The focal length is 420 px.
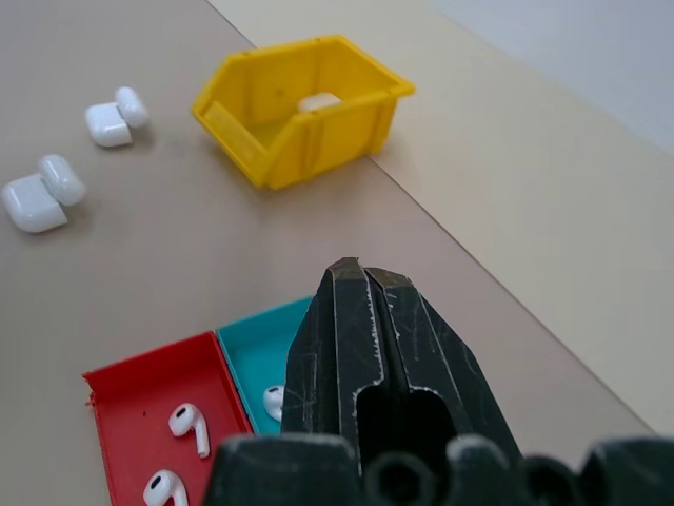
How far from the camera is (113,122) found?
37.4 cm

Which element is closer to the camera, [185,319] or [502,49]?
[185,319]

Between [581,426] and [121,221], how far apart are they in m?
0.364

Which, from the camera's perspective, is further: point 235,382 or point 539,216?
point 539,216

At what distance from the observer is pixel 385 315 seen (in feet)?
0.227

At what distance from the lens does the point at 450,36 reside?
27.20 inches

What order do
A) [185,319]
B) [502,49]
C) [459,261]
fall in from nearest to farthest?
[185,319] < [459,261] < [502,49]

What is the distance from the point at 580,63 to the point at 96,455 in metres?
0.700

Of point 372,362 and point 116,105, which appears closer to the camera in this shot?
point 372,362

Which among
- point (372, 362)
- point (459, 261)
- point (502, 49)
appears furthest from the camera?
point (502, 49)

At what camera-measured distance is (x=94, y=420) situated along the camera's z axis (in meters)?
0.232

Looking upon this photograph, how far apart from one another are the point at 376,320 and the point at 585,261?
388 millimetres

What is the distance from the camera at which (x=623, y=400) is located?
294 mm

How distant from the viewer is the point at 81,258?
0.296 metres

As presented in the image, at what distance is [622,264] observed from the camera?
0.388m

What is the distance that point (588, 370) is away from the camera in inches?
12.06

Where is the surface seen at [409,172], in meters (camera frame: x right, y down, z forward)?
(0.078, -0.081, 0.422)

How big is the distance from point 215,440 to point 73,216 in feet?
0.685

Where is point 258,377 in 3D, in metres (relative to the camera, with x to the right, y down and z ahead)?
(-0.045, 0.077, 0.254)

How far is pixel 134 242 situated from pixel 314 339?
0.944ft

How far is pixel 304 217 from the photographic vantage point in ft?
1.163

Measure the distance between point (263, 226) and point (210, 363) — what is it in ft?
0.414

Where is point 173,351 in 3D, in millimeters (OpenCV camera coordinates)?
(-91, 57, 237)
